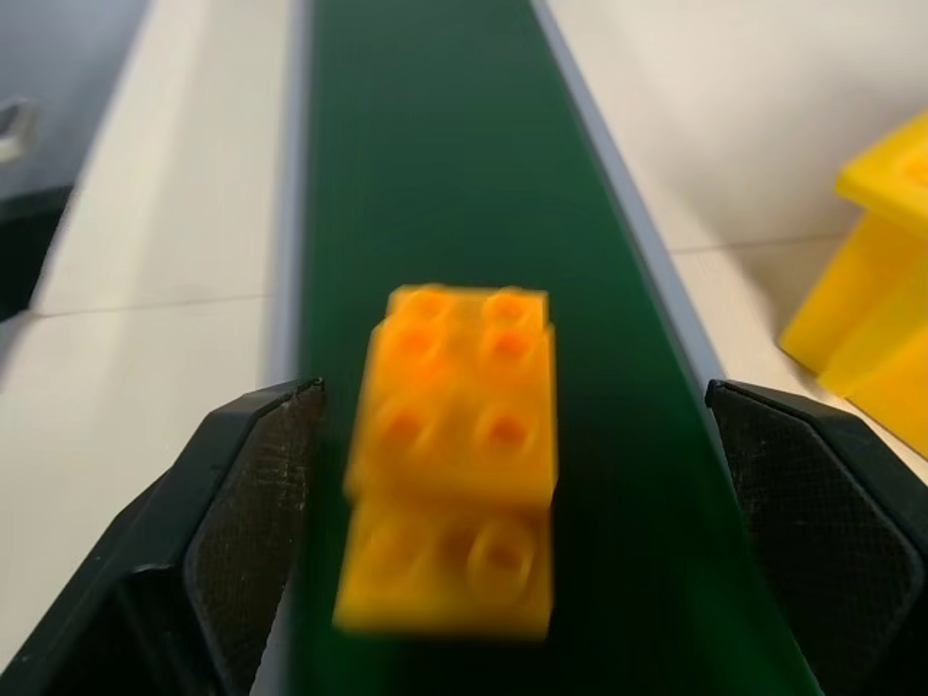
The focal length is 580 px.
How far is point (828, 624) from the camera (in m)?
0.067
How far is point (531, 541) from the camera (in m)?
0.085
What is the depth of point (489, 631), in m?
0.083
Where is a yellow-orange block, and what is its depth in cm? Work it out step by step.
Location: (453, 467)
Endpoints: (352, 456), (556, 466)
Apparent span = sqrt((556 - 352)**2 + (466 - 456)**2) = 204 px
Real span ~ 3.1 cm
Distance = focal length * real span / apparent span = 580 * 3.1 / 204 = 8.8 cm
